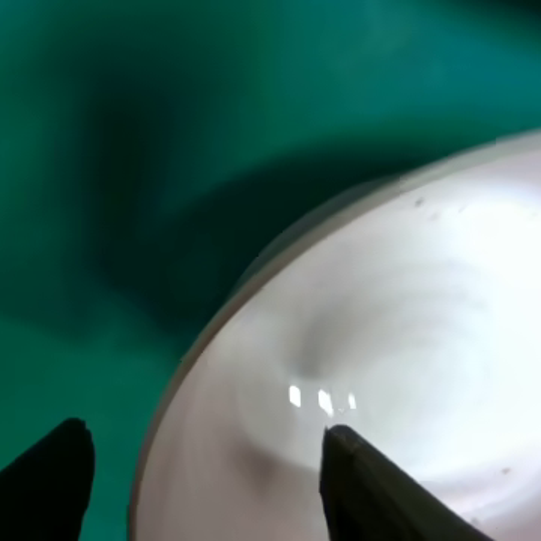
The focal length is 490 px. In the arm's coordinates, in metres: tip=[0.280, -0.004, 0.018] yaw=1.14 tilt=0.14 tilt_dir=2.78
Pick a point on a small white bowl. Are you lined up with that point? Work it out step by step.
Small white bowl: at (459, 322)
Going straight down, the gripper lands at: (206, 402)
Error right in the image ≈ 0.055 m
Error up in the image ≈ 0.019 m
Image right, in the arm's axes = (cos(yaw), sin(yaw)) = (cos(1.14), sin(1.14)) = (0.418, 0.909)
Image up, in the arm's axes = (-sin(yaw), cos(yaw)) = (-0.909, 0.418)
Move = error right × image right + error up × image up = 0.055 × (0.418, 0.909) + 0.019 × (-0.909, 0.418) = (0.006, 0.058) m
Goal = tip + move = (0.280, -0.004) + (0.006, 0.058) = (0.286, 0.054) m
Distance to move = √(0.006² + 0.058²) = 0.058 m
Lined up (within 0.02 m)? 0.058 ≥ 0.02, so no
